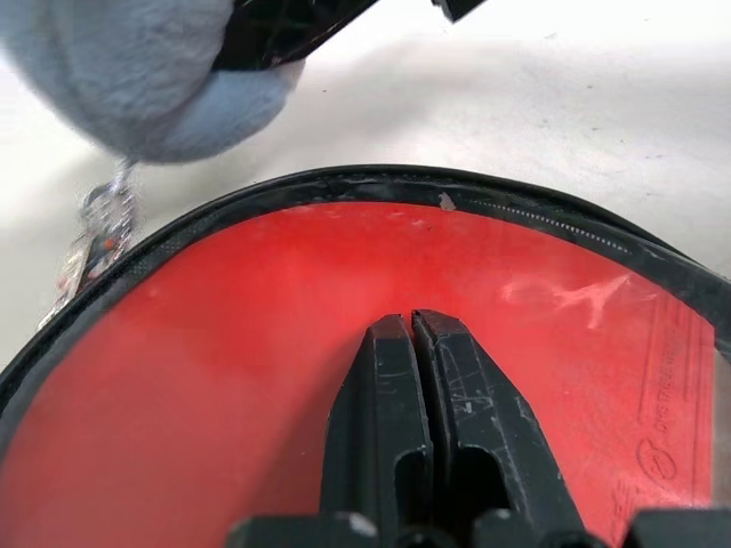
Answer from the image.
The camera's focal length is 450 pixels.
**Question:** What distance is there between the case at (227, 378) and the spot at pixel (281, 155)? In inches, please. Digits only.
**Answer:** 4.3

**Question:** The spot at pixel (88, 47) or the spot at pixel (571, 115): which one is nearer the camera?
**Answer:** spot at pixel (88, 47)

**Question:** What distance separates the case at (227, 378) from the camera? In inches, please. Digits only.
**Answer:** 4.1

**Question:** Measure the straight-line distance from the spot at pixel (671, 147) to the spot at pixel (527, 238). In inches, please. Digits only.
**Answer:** 4.6

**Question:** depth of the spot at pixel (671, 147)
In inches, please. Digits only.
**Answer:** 7.6

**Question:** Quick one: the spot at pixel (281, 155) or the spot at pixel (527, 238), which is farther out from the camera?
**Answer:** spot at pixel (281, 155)

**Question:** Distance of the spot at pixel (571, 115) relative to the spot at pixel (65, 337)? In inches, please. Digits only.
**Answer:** 8.6

